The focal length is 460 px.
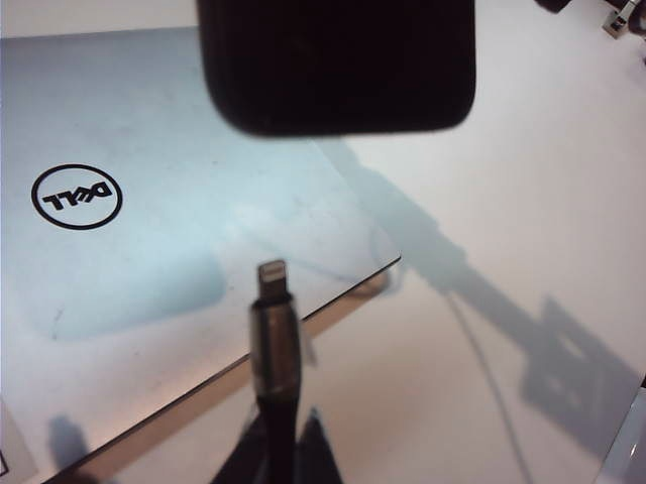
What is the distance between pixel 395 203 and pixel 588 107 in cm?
45.6

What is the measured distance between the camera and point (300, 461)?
3.15 inches

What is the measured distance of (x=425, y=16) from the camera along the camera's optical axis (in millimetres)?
116

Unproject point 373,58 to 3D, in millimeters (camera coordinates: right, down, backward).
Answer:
(10, -44, -109)

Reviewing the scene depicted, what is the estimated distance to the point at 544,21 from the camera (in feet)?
2.527

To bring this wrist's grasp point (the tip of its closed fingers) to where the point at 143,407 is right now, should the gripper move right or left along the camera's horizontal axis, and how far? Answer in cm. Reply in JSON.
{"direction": "left", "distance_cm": 7.0}

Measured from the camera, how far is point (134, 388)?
0.198 m

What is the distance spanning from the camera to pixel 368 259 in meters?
0.298

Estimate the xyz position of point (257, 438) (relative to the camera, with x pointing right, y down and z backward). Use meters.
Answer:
(-0.014, 0.036, -0.085)

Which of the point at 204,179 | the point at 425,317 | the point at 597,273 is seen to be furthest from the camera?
the point at 597,273

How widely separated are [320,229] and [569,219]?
30.3 centimetres

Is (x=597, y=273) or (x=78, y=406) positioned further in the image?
(x=597, y=273)

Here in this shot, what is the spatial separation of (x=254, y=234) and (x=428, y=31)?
0.173m

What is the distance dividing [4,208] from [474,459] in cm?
28.3

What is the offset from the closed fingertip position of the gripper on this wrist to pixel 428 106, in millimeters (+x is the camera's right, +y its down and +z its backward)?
(35, -74, -27)

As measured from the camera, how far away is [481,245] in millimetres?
383

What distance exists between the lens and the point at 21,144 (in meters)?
0.233

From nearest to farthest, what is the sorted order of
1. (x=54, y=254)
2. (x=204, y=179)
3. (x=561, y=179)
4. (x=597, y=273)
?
(x=54, y=254)
(x=204, y=179)
(x=597, y=273)
(x=561, y=179)

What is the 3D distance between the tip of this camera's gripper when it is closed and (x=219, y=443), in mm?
142

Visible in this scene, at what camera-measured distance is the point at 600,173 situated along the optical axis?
21.74 inches

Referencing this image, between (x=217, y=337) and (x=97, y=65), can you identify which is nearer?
(x=217, y=337)

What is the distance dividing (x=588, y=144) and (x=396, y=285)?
16.46 inches

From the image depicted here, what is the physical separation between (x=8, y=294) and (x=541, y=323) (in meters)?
0.349

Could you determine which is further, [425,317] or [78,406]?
[425,317]

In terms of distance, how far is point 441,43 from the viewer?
11.9cm

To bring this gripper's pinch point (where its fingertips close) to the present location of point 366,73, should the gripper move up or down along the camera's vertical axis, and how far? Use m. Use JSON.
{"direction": "up", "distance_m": 0.078}

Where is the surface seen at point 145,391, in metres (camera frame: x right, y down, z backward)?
(-0.080, 0.064, -0.199)
